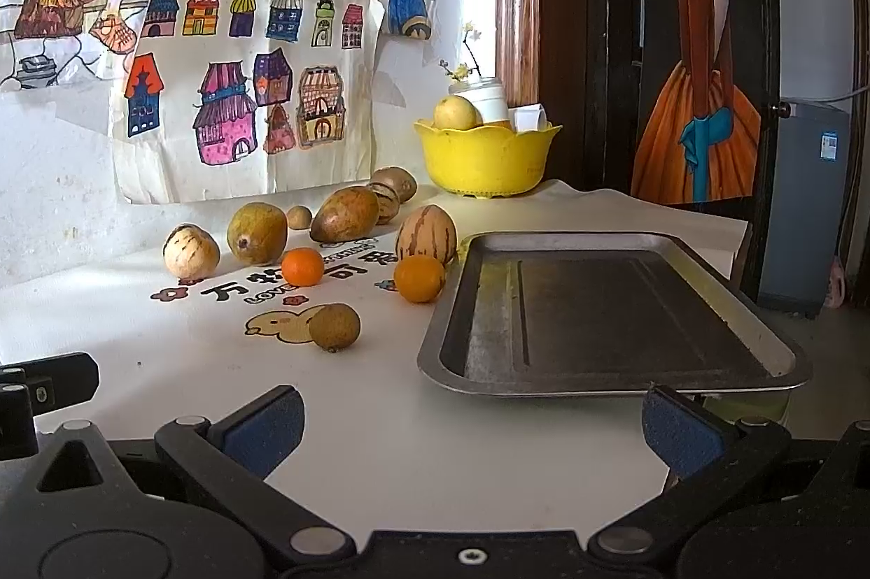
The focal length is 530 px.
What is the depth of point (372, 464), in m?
0.196
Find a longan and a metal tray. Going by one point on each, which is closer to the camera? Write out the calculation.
Longan: at (336, 326), depth ≈ 28.5 cm
Metal tray: at (775, 384), depth ≈ 21.3 cm
Compare the depths: 21.3 < 28.5
Closer to the camera: metal tray
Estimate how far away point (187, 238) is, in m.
0.370
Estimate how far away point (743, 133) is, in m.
1.295
